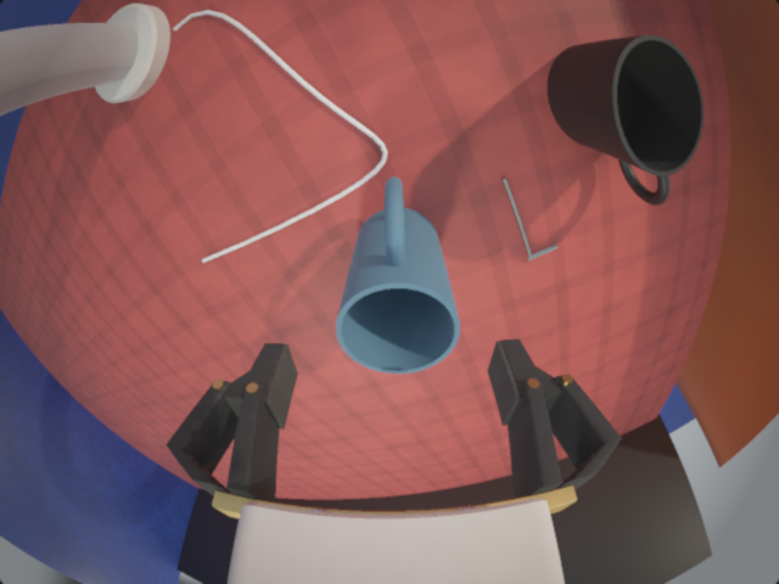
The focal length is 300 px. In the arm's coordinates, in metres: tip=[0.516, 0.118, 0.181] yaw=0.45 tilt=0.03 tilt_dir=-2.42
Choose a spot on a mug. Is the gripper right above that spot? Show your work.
Mug: at (397, 314)
Going straight down, the gripper lands at: (394, 229)
Gap right in the image ≈ 0.002 m
Gap up in the image ≈ -0.046 m
Image right, in the arm's axes = (cos(yaw), sin(yaw)) = (cos(0.45), sin(0.45)) = (0.900, 0.435)
Image up, in the arm's axes = (-sin(yaw), cos(yaw)) = (-0.435, 0.900)
Move = gap right · image right + gap up · image up = 0.002 · (0.900, 0.435) + (-0.046) · (-0.435, 0.900) = (0.022, -0.041) m
Goal = tip + move = (0.516, 0.118) + (0.022, -0.041) = (0.538, 0.077) m
Length of the move = √(0.022² + (-0.041)²) = 0.047 m
Lined up (within 0.02 m)? 0.047 ≥ 0.02, so no
